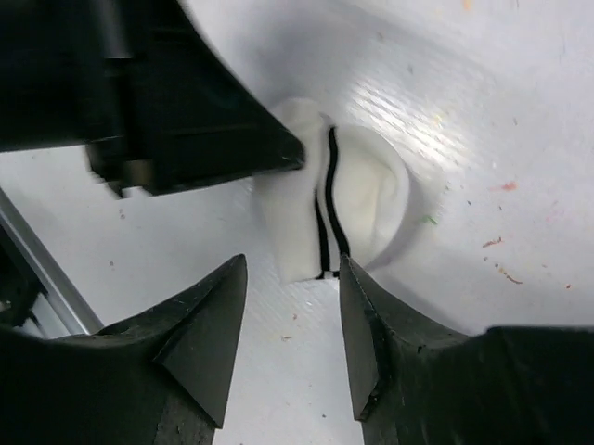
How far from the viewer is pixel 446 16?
182 millimetres

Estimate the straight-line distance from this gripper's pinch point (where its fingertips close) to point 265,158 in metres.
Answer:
0.06

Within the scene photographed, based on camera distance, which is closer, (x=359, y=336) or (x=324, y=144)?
(x=359, y=336)

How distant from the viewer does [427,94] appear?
186 mm

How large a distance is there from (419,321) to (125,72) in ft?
0.41

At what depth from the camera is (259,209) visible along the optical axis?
228mm

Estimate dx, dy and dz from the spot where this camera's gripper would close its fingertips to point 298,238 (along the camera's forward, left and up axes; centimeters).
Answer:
(6.3, -0.2, 0.8)

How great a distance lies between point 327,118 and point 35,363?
19.0cm

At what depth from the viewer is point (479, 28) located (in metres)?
0.18

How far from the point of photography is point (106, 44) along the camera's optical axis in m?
0.12

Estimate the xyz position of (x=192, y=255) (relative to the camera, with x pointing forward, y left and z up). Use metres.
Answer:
(0.252, 0.077, -0.024)

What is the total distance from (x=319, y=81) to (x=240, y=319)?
0.14m

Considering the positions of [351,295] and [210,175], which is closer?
[351,295]

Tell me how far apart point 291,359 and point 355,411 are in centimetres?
11.8

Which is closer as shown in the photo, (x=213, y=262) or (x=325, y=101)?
(x=325, y=101)

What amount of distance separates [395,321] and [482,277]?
0.11 m

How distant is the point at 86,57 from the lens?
0.12 metres

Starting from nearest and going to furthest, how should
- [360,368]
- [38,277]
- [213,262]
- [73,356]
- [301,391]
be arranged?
[73,356], [360,368], [301,391], [213,262], [38,277]

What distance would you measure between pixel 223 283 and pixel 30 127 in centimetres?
9.0

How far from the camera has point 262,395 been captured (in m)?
0.23

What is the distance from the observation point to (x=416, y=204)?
0.19m

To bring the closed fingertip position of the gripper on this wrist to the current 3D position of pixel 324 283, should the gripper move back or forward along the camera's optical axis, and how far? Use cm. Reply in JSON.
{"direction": "forward", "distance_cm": 6.0}

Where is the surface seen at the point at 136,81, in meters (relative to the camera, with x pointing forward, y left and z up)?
(0.130, 0.060, 0.050)

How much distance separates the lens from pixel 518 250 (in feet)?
0.55

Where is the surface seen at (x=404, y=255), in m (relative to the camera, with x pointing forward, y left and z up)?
(0.190, -0.052, -0.018)

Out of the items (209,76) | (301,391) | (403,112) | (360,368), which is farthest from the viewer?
(301,391)

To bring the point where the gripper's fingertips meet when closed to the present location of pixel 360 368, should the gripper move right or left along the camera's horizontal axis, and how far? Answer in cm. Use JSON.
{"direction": "right", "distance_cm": 2.0}
